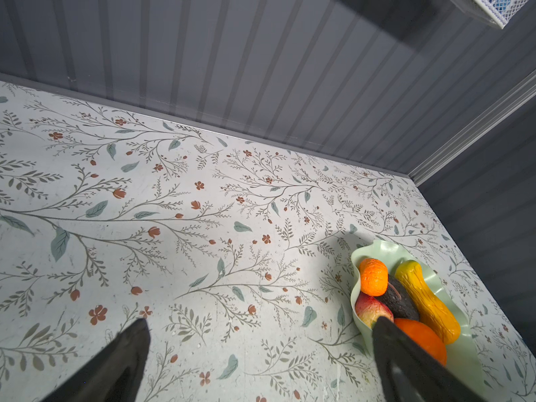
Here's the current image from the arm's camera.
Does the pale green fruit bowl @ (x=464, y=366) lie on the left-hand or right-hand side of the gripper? right
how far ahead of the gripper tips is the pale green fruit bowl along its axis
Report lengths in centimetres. 12.7
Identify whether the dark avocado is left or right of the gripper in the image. right
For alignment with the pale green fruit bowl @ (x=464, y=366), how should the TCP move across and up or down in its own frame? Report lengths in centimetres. 30.0 right, 26.1 down
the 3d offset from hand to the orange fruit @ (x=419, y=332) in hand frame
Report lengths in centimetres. 22.1 right, 20.3 down, 13.7 forward
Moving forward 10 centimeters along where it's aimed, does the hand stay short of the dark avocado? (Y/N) Y
